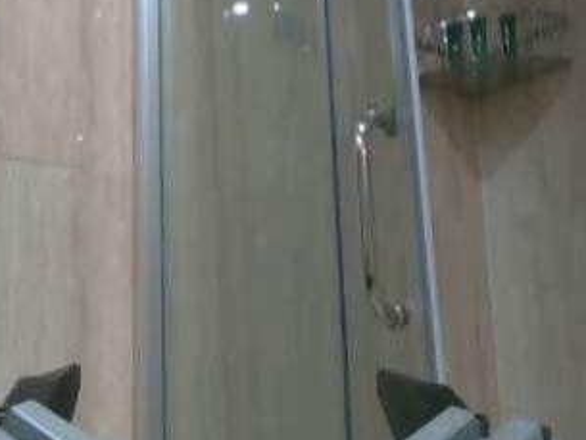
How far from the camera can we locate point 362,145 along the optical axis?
0.639m

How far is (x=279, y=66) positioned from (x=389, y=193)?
19.2 cm

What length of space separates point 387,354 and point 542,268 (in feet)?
2.917

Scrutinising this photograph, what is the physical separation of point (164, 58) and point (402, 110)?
0.439 meters

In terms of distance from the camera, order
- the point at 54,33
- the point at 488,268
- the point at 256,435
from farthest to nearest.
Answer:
the point at 488,268 > the point at 54,33 > the point at 256,435

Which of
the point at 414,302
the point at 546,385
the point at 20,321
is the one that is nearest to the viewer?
the point at 414,302

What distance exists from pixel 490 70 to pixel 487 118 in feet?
0.338

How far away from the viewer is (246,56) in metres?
0.796

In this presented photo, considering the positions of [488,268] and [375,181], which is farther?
[488,268]

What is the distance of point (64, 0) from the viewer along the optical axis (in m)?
0.896

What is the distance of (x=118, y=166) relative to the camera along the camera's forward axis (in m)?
0.924

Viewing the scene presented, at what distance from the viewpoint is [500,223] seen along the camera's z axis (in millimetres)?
1471

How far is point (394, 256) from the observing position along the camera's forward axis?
2.049 feet

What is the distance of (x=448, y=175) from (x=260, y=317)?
83.0 centimetres

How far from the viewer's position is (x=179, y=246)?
882 millimetres

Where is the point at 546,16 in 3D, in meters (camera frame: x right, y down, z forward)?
(0.542, -0.333, 1.427)

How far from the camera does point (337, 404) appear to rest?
0.640 metres

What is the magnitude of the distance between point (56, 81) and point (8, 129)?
0.306 ft

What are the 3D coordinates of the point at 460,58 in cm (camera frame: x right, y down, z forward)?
(36.5, -27.0, 143.7)

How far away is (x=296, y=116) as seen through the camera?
2.336 ft

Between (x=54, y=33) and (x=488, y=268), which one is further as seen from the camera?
(x=488, y=268)

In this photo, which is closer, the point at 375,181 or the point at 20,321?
the point at 375,181

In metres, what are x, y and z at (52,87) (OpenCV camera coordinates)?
(-0.350, -0.145, 0.870)
